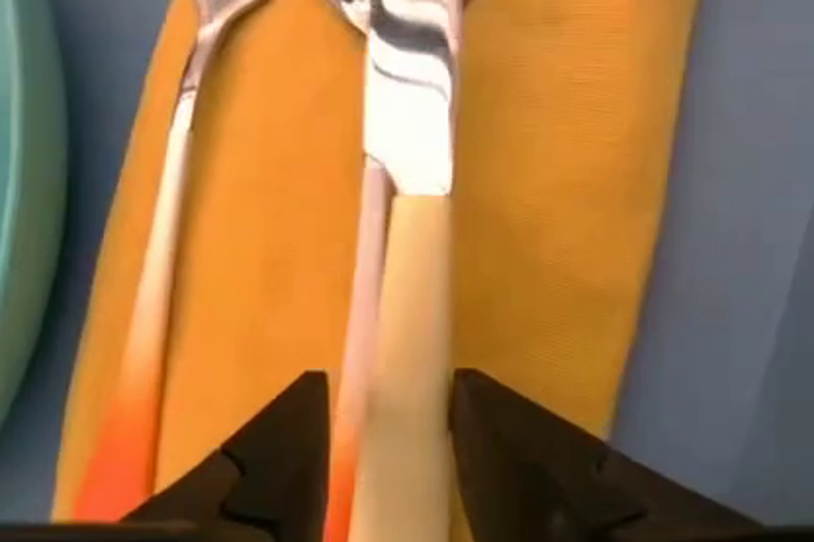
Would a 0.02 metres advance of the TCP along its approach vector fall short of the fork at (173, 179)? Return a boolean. true
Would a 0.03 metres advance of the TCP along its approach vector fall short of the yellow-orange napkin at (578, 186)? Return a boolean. false
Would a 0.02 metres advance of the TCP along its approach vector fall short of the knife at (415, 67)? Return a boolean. true
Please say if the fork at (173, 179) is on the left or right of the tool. left
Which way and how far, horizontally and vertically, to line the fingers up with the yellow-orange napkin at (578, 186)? right by 0.034 metres, up by 0.032 metres
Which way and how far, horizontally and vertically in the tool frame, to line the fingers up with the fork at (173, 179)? left by 0.046 metres, up by 0.027 metres
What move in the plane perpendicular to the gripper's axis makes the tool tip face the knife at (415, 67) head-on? right by 0.006 metres, up by 0.052 metres
